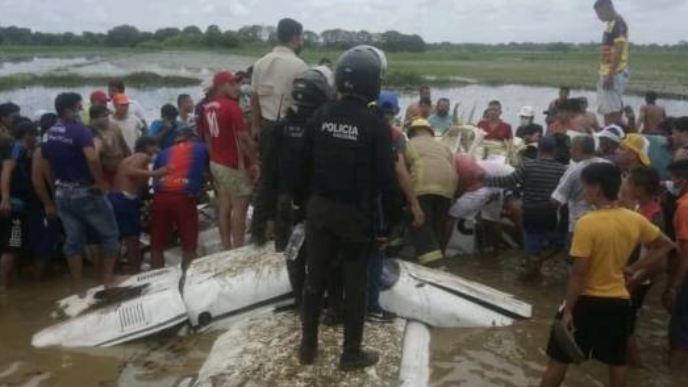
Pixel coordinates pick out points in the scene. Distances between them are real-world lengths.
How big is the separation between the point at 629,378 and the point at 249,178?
4072 millimetres

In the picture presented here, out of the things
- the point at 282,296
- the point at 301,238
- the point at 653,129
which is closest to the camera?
the point at 301,238

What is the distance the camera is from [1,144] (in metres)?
6.93

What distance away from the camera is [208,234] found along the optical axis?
28.2 feet

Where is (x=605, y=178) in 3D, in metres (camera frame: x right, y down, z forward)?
(1.64, -0.10, 4.12)

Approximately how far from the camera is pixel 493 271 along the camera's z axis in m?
7.88

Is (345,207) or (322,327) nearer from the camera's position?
(345,207)

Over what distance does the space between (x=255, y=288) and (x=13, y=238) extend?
3.16m

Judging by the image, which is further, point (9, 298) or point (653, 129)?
point (653, 129)

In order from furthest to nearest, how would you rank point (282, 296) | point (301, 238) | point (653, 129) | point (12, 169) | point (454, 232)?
point (653, 129) > point (454, 232) > point (12, 169) > point (282, 296) > point (301, 238)

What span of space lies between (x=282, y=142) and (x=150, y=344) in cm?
217

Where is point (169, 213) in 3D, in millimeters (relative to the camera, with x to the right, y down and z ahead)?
(-1846, 215, 7015)

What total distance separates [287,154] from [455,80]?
46.1 m

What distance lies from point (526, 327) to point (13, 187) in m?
5.42

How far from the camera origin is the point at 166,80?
147 feet

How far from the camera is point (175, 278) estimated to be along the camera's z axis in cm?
627

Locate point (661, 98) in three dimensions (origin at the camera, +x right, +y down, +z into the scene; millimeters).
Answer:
(15718, -4728, 32428)

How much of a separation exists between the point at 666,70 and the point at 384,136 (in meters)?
56.7

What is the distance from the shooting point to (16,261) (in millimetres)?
7589

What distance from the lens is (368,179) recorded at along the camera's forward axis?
152 inches

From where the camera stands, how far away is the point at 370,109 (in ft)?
12.7

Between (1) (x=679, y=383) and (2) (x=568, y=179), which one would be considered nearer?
(1) (x=679, y=383)

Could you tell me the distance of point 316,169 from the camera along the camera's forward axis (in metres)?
3.91
